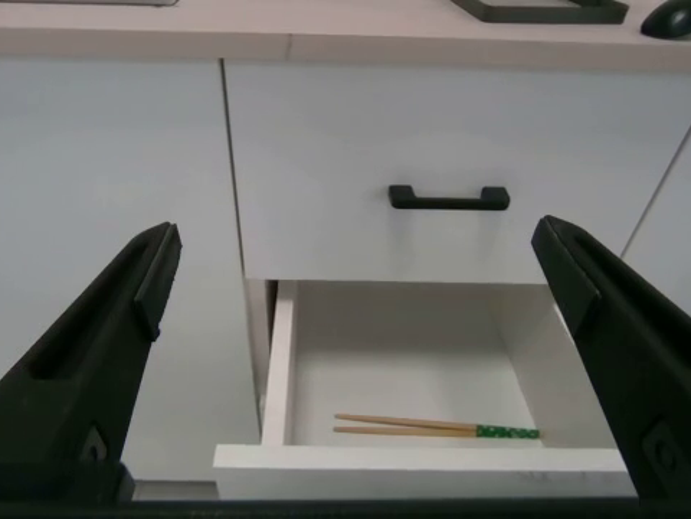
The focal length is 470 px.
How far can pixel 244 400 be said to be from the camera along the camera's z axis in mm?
566

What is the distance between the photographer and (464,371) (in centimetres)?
60.7

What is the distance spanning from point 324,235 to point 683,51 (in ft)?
0.989

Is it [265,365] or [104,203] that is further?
[265,365]

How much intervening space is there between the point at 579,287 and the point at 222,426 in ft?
1.862

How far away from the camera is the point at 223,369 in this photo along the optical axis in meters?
0.532

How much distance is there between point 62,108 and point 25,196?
0.097m

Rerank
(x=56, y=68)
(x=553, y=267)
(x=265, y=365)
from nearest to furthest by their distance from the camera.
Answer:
(x=553, y=267)
(x=56, y=68)
(x=265, y=365)

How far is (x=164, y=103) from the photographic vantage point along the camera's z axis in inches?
13.83

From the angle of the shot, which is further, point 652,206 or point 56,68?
point 652,206

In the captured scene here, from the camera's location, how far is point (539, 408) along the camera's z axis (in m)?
0.549

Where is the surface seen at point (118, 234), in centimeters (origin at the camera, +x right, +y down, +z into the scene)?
(-20.6, -2.3, 42.0)

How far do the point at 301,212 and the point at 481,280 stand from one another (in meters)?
0.195

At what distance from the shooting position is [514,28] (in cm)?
36.2

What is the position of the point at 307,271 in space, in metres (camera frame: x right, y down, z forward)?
(-0.038, 0.012, 0.457)

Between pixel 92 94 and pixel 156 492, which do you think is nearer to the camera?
pixel 92 94

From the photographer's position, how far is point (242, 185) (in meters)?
0.397

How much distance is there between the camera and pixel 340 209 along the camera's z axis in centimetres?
41.9

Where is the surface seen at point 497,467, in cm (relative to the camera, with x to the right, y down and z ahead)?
(10.9, 15.1, 34.5)

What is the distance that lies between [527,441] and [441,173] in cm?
33.0

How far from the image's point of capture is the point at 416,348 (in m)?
0.628

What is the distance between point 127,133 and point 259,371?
300mm

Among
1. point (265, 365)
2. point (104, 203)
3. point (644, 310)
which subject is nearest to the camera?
point (644, 310)
